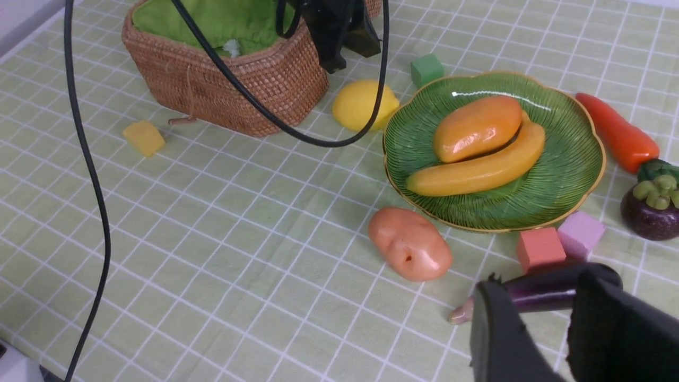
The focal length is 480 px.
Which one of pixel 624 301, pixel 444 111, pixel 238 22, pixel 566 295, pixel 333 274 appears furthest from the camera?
pixel 238 22

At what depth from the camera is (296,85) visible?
24.82 inches

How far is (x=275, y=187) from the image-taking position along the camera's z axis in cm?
62.2

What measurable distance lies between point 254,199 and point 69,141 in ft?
1.102

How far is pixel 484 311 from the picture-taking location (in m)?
0.096

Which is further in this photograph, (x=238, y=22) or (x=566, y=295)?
(x=238, y=22)

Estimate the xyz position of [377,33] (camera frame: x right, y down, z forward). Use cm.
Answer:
(4.5, -26.9, 77.8)

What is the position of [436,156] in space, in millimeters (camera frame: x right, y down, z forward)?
(111, -55, 615)

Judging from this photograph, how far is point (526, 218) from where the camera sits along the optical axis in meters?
0.537

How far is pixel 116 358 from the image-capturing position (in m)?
0.514

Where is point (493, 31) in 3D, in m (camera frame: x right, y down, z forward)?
(0.224, -0.263, 0.753)

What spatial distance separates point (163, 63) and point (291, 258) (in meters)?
0.321

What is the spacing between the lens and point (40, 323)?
1.809 feet

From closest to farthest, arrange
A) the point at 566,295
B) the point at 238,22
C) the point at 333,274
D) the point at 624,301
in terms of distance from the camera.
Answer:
the point at 624,301, the point at 566,295, the point at 333,274, the point at 238,22

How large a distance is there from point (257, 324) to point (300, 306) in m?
0.049

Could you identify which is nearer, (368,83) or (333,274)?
(333,274)

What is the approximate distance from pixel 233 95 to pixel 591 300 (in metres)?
0.573

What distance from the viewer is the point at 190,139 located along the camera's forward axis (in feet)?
2.278

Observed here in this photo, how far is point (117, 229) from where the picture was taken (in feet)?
2.019

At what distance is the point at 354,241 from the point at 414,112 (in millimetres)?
191

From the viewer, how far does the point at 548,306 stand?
459mm

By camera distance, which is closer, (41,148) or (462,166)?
(462,166)

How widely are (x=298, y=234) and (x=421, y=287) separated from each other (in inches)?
6.28
